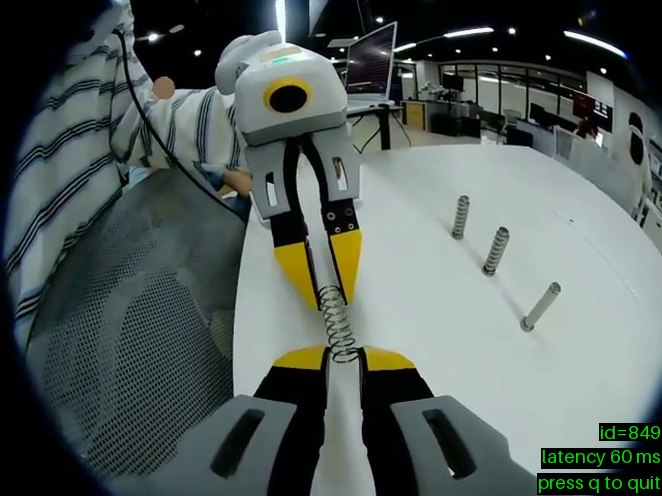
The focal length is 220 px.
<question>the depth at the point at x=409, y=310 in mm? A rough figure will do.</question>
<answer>about 190 mm</answer>
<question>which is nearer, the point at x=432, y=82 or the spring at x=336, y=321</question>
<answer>the spring at x=336, y=321</answer>
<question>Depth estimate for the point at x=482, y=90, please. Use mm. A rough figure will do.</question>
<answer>about 3325 mm</answer>
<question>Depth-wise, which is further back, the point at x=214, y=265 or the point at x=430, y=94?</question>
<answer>the point at x=430, y=94</answer>
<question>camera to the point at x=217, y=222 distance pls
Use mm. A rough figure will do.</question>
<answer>about 301 mm</answer>
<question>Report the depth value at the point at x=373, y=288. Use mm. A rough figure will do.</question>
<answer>about 216 mm</answer>
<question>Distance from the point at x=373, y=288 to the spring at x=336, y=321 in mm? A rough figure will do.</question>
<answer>about 88 mm</answer>
